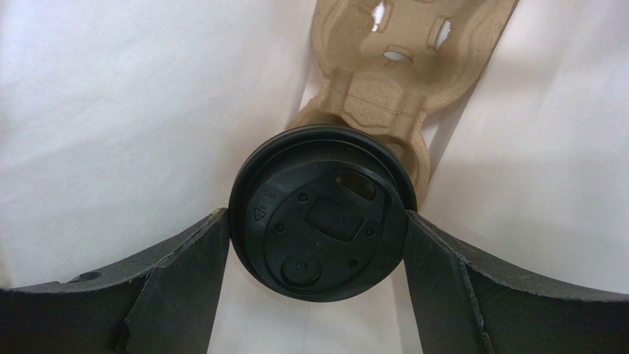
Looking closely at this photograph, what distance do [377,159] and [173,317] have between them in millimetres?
96

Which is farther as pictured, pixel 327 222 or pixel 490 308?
pixel 327 222

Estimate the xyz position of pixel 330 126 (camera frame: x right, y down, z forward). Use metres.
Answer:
(0.005, -0.023, 0.138)

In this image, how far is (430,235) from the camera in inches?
4.46

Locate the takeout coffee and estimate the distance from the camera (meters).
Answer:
(319, 229), 0.137 meters

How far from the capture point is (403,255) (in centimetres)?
14.8

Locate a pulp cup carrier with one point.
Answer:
(399, 81)

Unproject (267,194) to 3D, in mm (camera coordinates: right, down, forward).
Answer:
(-21, 6, 131)

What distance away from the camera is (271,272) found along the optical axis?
142mm

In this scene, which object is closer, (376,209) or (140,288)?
(140,288)

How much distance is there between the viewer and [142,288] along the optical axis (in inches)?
2.88

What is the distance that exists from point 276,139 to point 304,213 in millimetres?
34

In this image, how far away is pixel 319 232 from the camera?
0.14 meters

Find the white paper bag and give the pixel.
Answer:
(110, 111)

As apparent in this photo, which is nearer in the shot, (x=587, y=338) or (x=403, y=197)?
(x=587, y=338)

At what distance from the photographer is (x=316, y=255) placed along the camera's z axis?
0.14m

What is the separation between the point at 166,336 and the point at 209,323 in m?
0.04

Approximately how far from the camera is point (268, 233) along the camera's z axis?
136 millimetres

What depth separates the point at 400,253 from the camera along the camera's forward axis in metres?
0.14

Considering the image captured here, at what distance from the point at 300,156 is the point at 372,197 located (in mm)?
35
